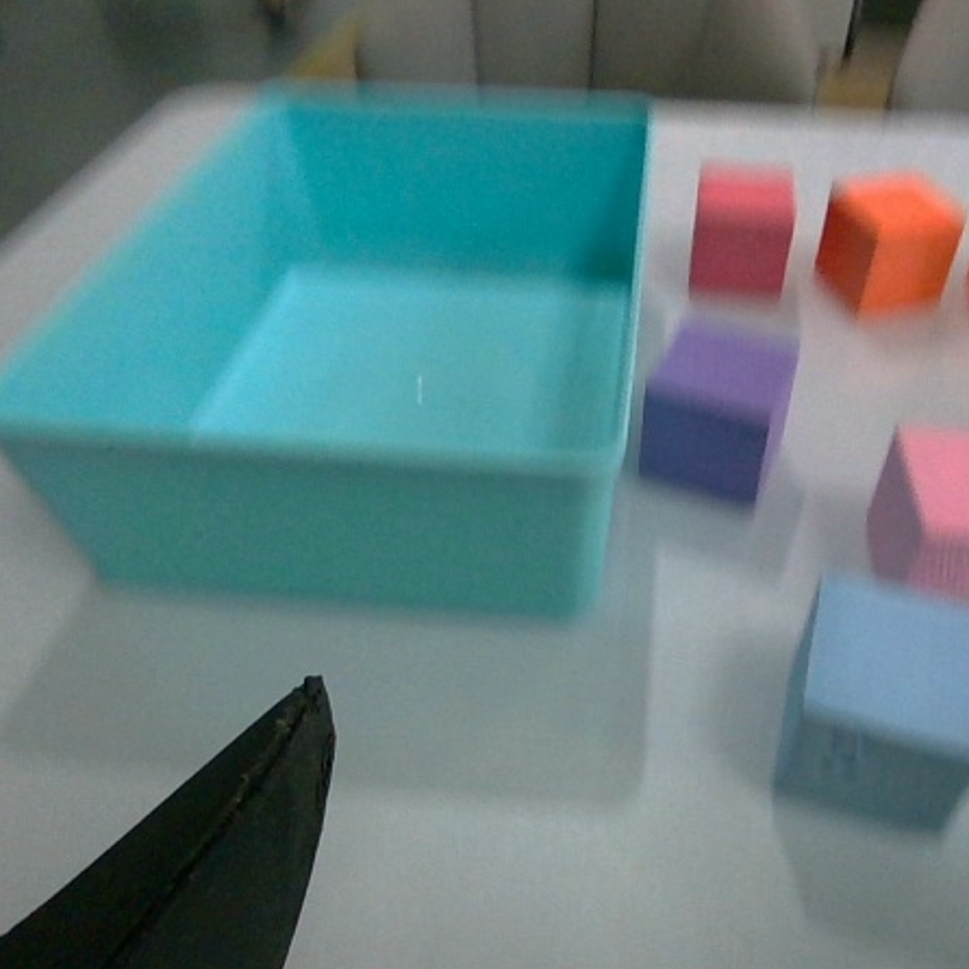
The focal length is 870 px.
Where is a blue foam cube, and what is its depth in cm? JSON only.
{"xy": [891, 691], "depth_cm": 27.4}
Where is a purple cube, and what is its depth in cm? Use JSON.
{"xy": [718, 398], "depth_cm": 37.7}
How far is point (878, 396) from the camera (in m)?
0.488
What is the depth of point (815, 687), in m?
0.276
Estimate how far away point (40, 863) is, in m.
0.294
